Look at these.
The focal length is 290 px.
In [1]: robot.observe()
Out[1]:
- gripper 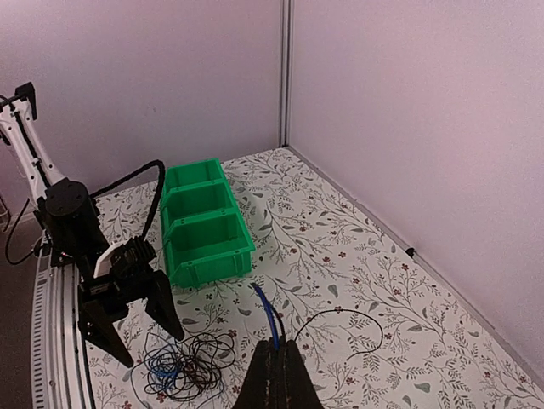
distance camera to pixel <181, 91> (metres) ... 0.800
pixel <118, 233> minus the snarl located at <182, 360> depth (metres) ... 0.234
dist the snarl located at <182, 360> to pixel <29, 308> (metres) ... 0.390
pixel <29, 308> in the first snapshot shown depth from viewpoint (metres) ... 0.454
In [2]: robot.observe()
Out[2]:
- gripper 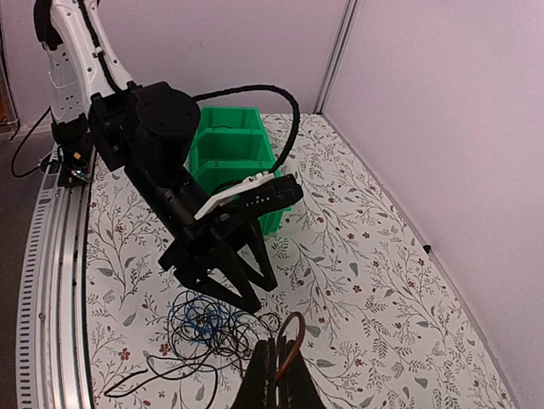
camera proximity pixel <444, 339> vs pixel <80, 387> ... pixel <80, 387>
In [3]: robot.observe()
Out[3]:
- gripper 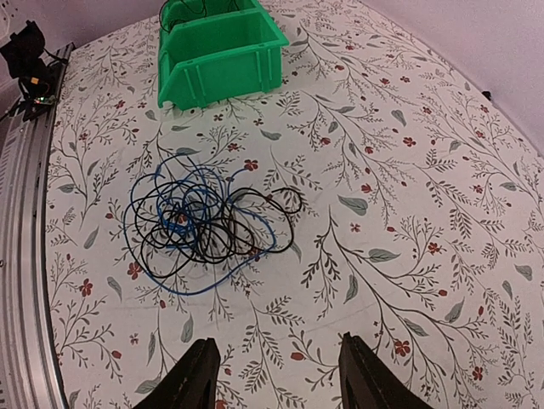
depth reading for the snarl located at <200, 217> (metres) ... 0.291
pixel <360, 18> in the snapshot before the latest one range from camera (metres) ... 0.735
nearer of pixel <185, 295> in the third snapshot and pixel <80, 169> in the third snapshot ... pixel <185, 295> in the third snapshot
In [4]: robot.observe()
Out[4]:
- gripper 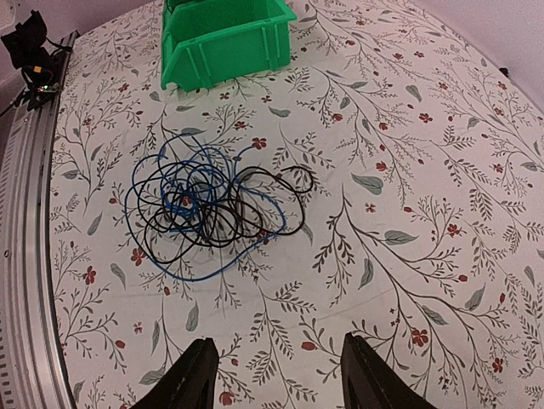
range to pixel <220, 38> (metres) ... 0.287
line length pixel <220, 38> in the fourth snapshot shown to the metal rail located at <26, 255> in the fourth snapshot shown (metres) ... 0.353
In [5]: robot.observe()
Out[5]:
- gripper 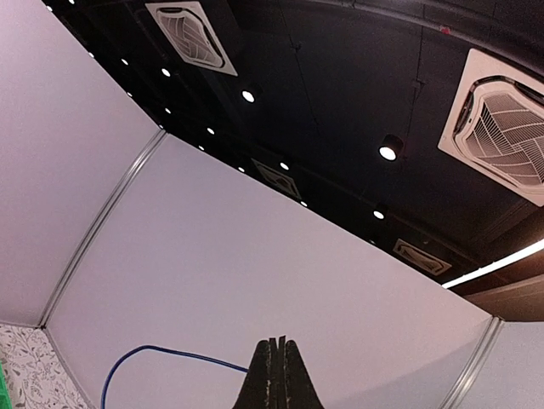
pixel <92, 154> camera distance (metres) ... 0.828
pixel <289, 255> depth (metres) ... 0.725
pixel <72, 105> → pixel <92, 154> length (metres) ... 0.189
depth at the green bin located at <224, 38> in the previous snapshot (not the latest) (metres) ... 0.289
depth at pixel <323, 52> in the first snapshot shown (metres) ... 0.723
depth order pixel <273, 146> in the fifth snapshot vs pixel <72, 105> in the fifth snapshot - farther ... pixel <273, 146> in the fifth snapshot
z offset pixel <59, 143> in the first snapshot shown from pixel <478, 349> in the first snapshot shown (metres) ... 0.277
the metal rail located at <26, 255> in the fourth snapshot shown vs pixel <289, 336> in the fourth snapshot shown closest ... pixel <289, 336> in the fourth snapshot shown
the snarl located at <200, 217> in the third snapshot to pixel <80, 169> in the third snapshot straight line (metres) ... 0.202
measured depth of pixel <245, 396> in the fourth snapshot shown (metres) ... 0.194
